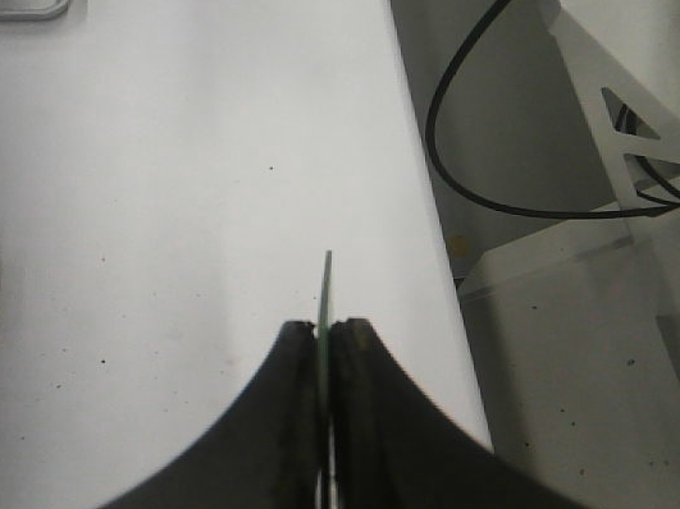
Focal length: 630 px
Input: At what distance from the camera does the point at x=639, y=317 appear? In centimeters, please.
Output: 56.1
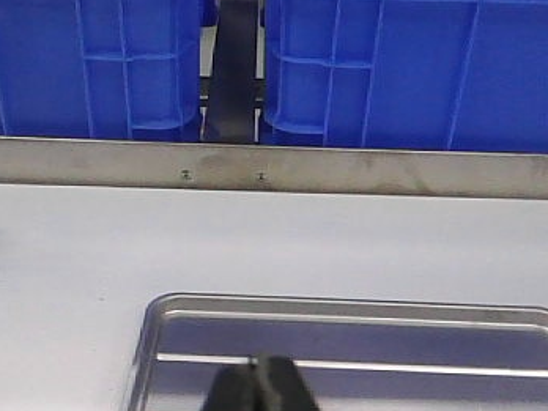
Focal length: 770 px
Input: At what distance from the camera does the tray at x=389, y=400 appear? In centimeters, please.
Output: 38.1
